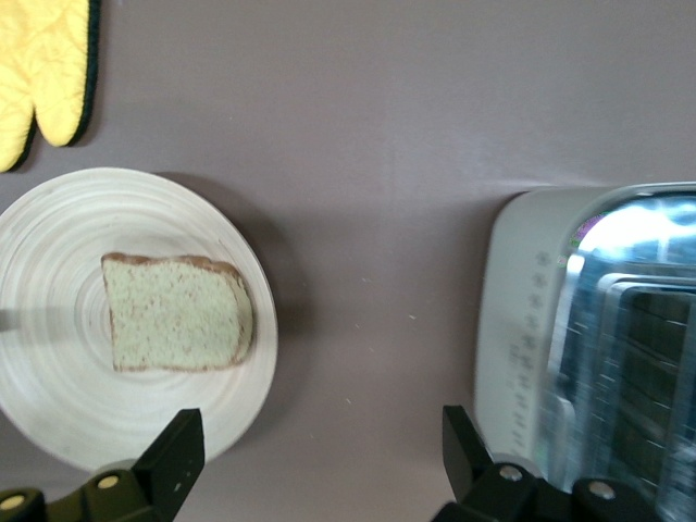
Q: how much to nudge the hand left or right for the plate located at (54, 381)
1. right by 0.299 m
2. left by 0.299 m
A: 2. left by 0.299 m
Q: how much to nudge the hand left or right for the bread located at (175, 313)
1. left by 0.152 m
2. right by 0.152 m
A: 1. left by 0.152 m
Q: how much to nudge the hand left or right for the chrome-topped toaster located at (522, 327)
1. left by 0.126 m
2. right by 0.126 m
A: 2. right by 0.126 m
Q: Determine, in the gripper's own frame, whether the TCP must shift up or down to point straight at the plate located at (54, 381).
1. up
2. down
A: 2. down
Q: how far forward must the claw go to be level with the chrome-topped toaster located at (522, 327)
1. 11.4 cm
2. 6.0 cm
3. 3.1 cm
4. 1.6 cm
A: 1. 11.4 cm
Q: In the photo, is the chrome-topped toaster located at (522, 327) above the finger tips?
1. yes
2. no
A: 1. yes
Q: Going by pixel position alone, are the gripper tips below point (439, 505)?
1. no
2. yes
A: 1. no
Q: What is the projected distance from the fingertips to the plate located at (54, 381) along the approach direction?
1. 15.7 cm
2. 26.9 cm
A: 2. 26.9 cm
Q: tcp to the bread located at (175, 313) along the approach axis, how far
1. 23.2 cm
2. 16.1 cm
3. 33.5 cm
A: 1. 23.2 cm
